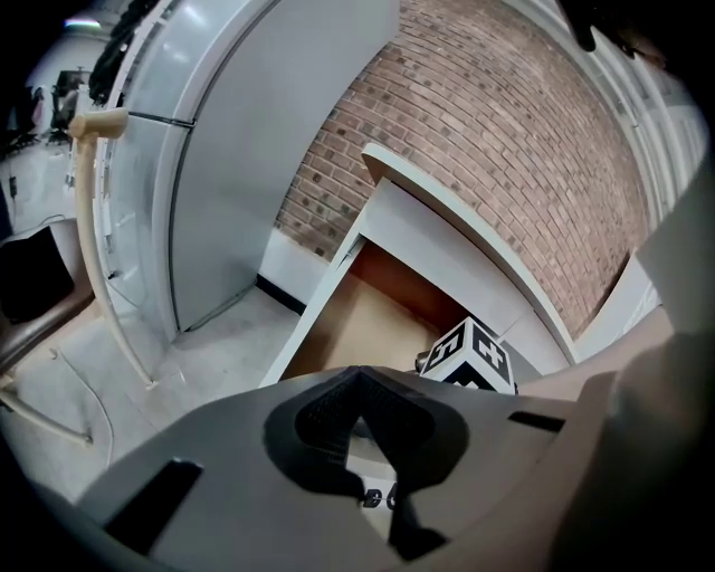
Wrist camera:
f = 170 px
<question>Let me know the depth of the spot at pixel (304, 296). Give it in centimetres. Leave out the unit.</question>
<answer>89.5</answer>
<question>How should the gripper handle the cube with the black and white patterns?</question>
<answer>Grip it gently by two opposite sides and keep it steady so it doesn't drop.</answer>
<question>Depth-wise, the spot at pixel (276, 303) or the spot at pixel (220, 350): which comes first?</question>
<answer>spot at pixel (220, 350)</answer>
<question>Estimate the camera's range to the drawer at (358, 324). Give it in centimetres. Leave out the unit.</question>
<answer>32.0</answer>
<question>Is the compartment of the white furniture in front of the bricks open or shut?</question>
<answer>open</answer>
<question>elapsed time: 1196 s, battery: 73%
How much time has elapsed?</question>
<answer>1196 s</answer>
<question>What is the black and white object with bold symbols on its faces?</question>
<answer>a cube with printed markers</answer>
